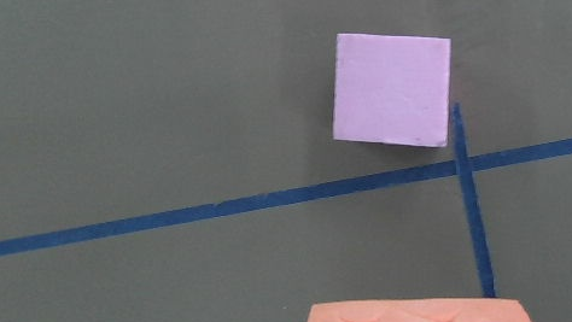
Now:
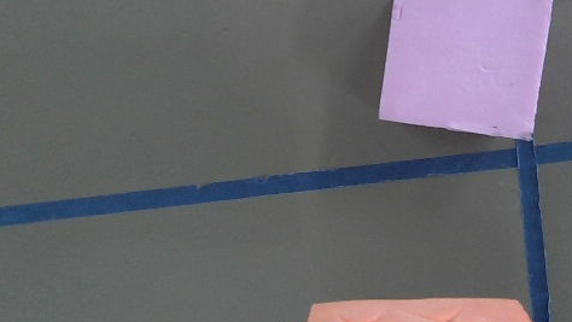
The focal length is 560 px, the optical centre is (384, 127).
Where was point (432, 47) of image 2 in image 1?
[367, 85]
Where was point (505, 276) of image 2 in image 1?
[455, 262]
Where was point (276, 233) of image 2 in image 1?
[275, 238]
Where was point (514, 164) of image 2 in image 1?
[454, 172]
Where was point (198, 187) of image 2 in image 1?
[215, 206]
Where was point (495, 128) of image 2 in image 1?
[418, 140]
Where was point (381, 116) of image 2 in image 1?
[335, 136]
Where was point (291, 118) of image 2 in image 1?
[281, 149]
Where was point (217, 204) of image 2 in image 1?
[229, 218]
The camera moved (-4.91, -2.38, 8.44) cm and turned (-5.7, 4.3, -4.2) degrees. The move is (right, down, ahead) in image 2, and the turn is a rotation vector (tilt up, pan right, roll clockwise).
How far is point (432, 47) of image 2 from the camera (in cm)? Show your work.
Match in image 1: (367, 85)
Lens distortion: small
Without the rotation = (367, 85) rotated by (5.7, -4.3, 4.2) degrees = (330, 25)
Shift in x = 330 - 432 = -102 px
Pixels from centre = 330 - 384 = -54 px
Depth = (focal length * move right - pixels from centre * move ahead) / shift = (560 * (-4.91) - (-54) * 8.44) / (-102) = (-2749.6 - (-455.76)) / (-102) = -2293.84 / (-102) = 22.5 cm
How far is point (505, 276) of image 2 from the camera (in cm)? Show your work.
Match in image 1: (455, 262)
Lens distortion: small
Without the rotation = (455, 262) rotated by (5.7, -4.3, 4.2) degrees = (404, 207)
Shift in x = 404 - 505 = -101 px
Pixels from centre = 404 - 384 = 20 px
Depth = (focal length * move right - pixels from centre * move ahead) / shift = (560 * (-4.91) - 20 * 8.44) / (-101) = (-2749.6 - 168.8) / (-101) = -2918.4 / (-101) = 28.9 cm
